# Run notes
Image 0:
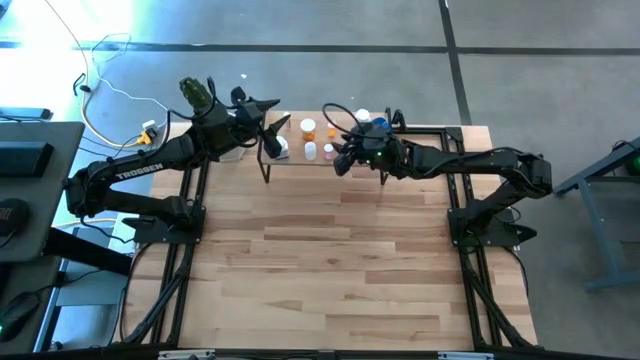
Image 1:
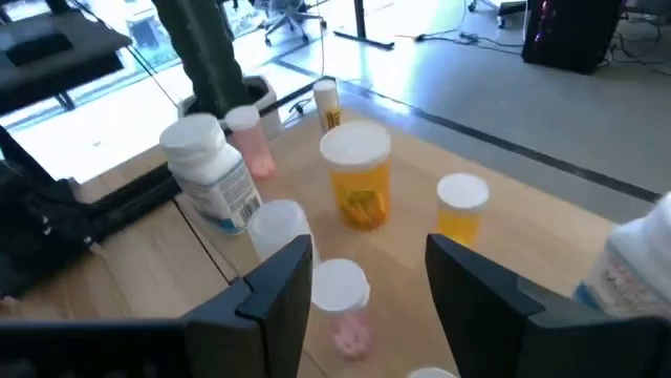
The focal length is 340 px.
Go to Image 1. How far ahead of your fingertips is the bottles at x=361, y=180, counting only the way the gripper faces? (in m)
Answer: 0.105
